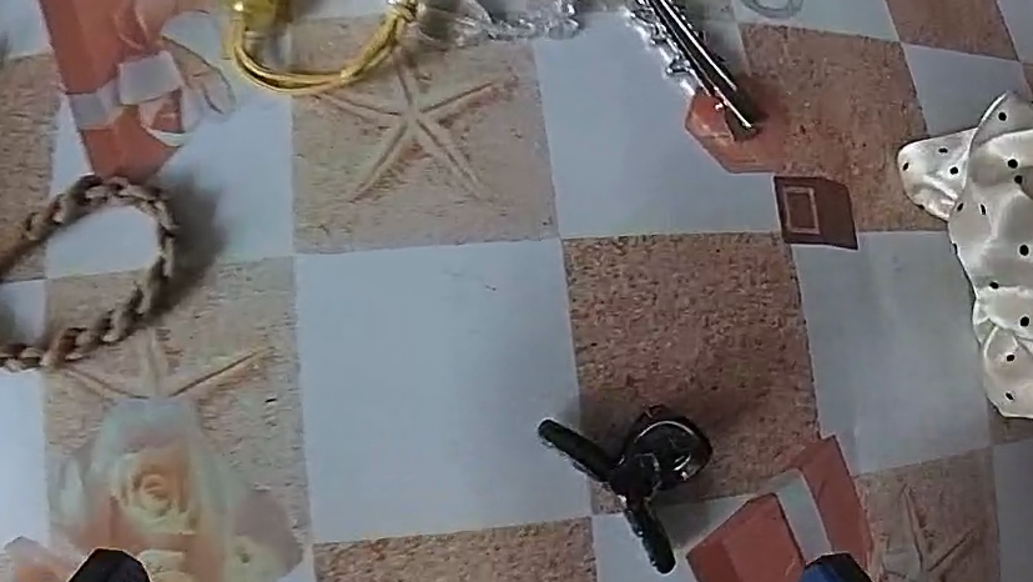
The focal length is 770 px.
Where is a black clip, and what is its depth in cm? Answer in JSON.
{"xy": [665, 448], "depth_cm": 15.7}
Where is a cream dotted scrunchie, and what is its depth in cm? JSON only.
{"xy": [1006, 182], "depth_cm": 14.6}
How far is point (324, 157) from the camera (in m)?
0.180
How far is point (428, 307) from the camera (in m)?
0.176
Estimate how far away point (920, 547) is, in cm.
17.7
